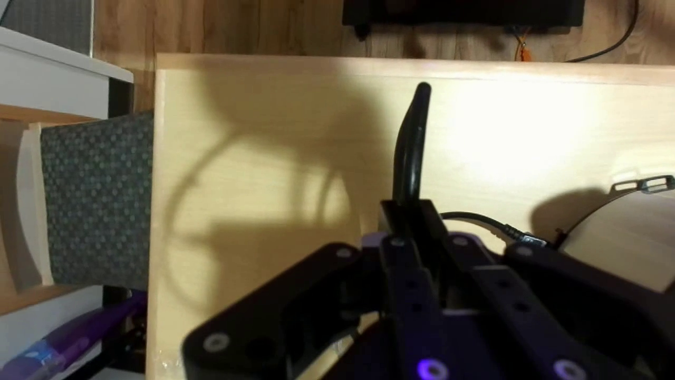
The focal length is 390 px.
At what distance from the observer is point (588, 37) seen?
1122 mm

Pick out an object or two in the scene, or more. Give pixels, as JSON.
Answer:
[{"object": "cable", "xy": [484, 219]}]

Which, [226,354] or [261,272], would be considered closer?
[226,354]

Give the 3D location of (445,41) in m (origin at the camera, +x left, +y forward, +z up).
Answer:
(-0.325, 1.194, 0.461)

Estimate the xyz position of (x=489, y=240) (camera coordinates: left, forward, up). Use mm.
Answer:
(-177, 458, -58)

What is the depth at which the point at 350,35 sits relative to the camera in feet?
4.107

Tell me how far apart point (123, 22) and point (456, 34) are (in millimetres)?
1160

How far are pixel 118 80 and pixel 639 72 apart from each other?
1.426 metres

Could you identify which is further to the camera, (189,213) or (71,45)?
(71,45)

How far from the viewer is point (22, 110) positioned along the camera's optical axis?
36.23 inches

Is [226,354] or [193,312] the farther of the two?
[193,312]

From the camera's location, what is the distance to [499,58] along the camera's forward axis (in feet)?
3.832

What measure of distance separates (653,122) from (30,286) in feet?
4.162

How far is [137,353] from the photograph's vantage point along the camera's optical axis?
1.344 m

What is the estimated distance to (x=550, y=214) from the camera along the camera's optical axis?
447mm

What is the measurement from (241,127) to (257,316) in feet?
1.463

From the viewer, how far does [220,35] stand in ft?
4.374

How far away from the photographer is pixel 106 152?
2.882 feet
